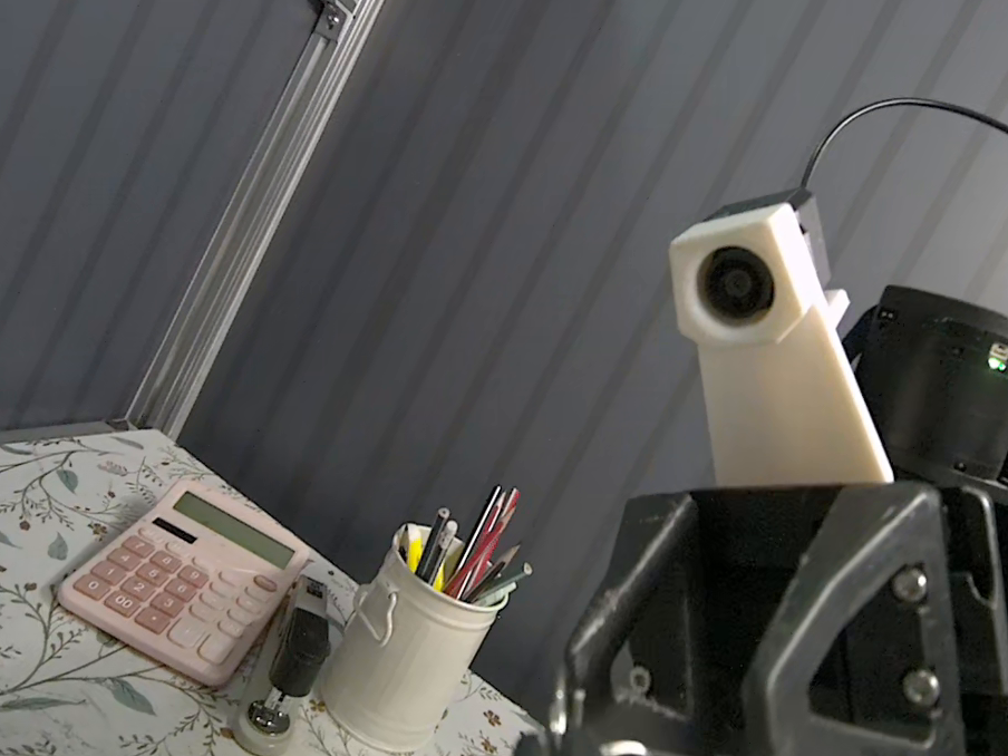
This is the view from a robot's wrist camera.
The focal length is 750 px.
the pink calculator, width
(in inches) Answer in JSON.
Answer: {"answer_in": 4.6}
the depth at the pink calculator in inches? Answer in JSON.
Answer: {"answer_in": 20.6}
